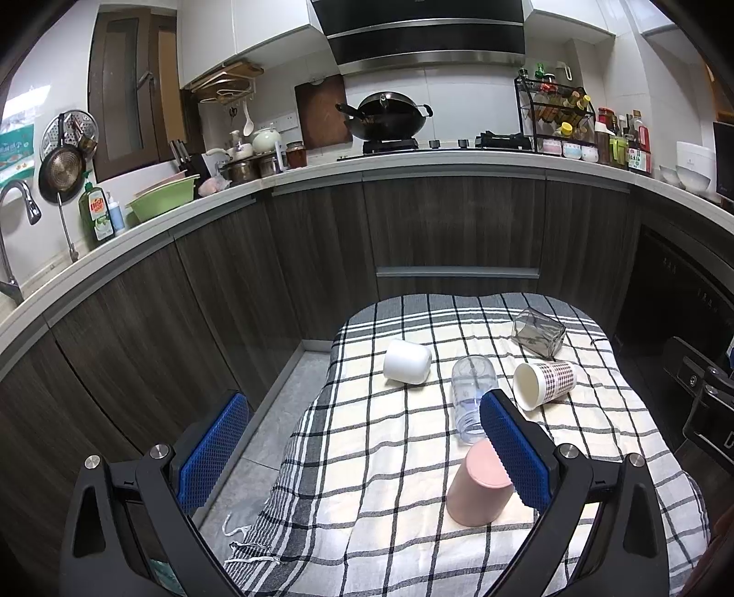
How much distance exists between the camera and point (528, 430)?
0.249 ft

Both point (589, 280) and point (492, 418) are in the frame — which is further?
point (589, 280)

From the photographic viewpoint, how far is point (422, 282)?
3.154 ft

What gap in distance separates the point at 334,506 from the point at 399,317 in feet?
1.374

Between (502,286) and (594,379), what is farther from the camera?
(502,286)

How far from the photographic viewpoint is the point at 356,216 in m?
0.893

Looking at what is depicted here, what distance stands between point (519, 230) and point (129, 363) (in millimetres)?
1122

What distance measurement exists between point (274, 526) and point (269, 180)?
3.176 feet

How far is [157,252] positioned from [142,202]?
1.320ft

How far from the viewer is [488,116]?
39.51 inches

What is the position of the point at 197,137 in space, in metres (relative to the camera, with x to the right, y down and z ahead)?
(-0.940, -0.987, 1.172)

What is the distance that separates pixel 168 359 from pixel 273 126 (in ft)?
4.302

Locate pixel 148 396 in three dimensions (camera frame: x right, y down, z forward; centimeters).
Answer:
(-50.4, 20.0, 50.1)

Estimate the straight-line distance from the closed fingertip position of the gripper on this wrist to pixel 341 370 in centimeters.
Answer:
37.7

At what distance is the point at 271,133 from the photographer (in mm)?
1159

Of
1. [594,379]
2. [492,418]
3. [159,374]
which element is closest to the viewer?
[492,418]

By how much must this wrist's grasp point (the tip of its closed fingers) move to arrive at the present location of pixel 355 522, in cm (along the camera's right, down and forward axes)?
(-0.8, 20.5, 12.5)

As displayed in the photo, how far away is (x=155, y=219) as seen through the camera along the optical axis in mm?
495

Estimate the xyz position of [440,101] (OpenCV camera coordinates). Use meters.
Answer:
(0.364, -0.989, 1.029)

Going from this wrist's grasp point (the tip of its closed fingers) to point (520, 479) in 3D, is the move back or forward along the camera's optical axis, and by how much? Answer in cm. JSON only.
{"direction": "back", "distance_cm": 6.2}

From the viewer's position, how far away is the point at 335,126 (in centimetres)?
119.8

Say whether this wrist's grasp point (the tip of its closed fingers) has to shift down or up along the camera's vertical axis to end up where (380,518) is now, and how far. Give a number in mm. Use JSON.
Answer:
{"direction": "down", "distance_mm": 203}

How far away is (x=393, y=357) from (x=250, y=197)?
770 mm

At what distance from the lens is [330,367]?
0.513 m

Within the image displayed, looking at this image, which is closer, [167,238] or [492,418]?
[492,418]

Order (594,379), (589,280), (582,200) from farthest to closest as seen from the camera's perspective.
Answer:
1. (589,280)
2. (582,200)
3. (594,379)

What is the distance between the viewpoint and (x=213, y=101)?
1004 mm
